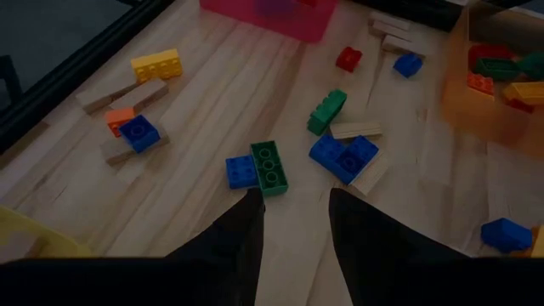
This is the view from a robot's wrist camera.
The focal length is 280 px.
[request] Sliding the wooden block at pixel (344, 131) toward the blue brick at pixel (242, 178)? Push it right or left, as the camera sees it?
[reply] left
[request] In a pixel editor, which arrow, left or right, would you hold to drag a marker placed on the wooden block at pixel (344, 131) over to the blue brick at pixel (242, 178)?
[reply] left
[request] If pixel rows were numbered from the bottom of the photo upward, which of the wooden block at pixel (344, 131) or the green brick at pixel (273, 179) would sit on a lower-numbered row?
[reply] the green brick
